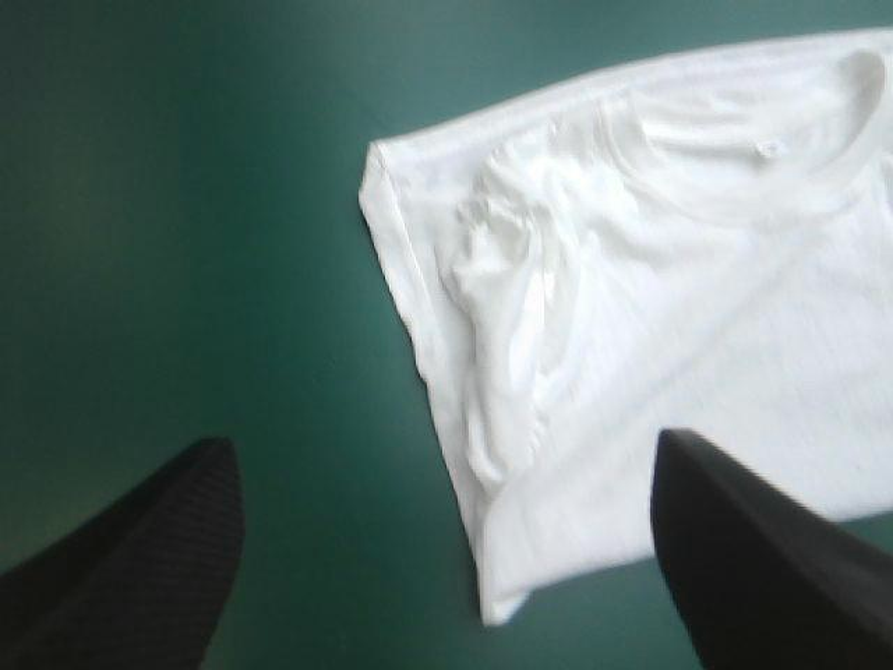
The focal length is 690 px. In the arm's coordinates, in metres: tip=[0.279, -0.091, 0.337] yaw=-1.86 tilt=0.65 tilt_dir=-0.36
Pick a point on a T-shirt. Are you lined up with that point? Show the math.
T-shirt: pixel (656, 279)
Going straight down, the gripper lands at: (425, 498)
Offset right in the image ≈ 0.137 m
Offset up in the image ≈ 0.118 m
Image right, in the arm's axes = (cos(yaw), sin(yaw)) = (cos(-1.86), sin(-1.86)) = (-0.285, -0.958)
Image up, in the arm's axes = (-sin(yaw), cos(yaw)) = (0.958, -0.285)
Move = offset right × image right + offset up × image up = 0.137 × (-0.285, -0.958) + 0.118 × (0.958, -0.285) = (0.074, -0.165) m
Target = tip + move = (0.279, -0.091) + (0.074, -0.165) = (0.353, -0.256) m
Length of the move = √(0.074² + (-0.165)²) = 0.181 m
Lined up (within 0.02 m)? 0.181 ≥ 0.02, so no
